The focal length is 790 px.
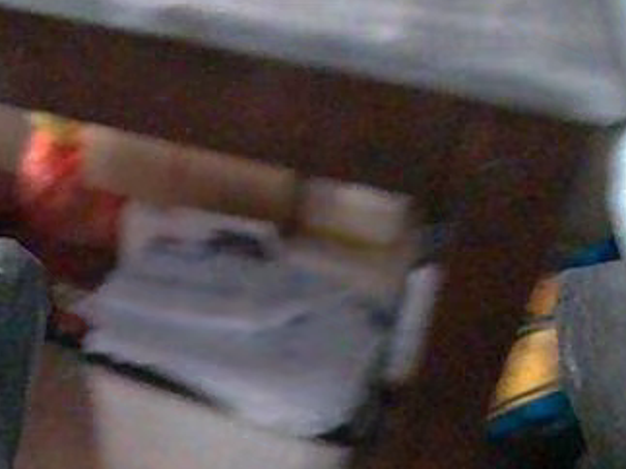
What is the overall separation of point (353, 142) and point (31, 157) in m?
0.82

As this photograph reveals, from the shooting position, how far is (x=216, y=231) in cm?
99.8

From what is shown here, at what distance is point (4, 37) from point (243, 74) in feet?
0.49

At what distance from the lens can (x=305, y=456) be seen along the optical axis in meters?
0.86

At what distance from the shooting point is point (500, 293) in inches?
18.05

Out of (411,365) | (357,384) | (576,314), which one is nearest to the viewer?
(576,314)

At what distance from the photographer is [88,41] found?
43.2 cm

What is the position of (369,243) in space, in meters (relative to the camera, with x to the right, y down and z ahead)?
(0.070, 0.011, 1.028)

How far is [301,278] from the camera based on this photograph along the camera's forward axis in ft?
3.21

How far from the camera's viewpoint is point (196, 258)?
39.00 inches

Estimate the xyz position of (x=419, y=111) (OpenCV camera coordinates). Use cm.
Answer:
(5.3, -6.3, 41.1)

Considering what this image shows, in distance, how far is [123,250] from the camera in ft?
3.51

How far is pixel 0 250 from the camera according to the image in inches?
3.40

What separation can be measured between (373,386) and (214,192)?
32.1cm

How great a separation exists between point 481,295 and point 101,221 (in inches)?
30.42

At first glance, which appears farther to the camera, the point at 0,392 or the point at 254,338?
the point at 254,338

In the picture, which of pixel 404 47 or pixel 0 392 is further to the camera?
pixel 404 47

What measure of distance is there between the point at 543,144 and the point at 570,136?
0.01 metres

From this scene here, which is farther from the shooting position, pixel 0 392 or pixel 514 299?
pixel 514 299

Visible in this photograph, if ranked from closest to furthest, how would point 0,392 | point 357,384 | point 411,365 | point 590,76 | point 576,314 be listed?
point 0,392, point 576,314, point 590,76, point 411,365, point 357,384

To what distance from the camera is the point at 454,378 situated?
1.633 ft

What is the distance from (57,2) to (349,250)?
0.66m

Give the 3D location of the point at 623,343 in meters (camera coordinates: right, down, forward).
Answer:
(0.034, 0.012, 0.090)
